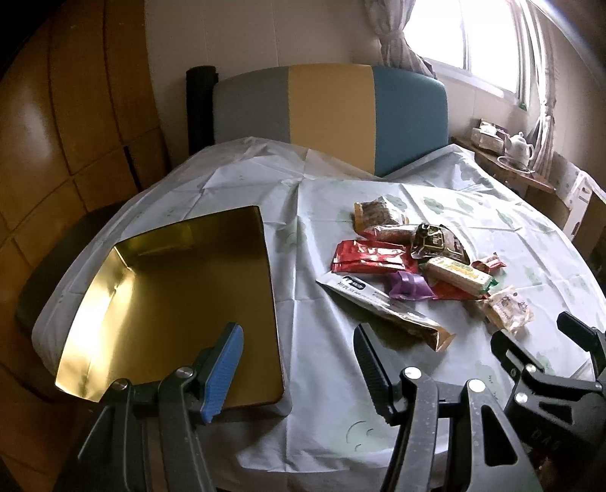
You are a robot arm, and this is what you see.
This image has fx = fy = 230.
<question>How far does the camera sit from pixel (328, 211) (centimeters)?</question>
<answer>40.6 centimeters</answer>
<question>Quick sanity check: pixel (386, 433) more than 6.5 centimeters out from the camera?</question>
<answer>yep</answer>
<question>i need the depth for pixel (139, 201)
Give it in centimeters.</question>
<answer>55.3 centimeters</answer>
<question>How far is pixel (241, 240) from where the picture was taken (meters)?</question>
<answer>0.347 meters</answer>
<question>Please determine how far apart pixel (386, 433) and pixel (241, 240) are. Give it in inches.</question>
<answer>12.3 inches</answer>
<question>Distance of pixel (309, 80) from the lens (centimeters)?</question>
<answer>77.2 centimeters</answer>
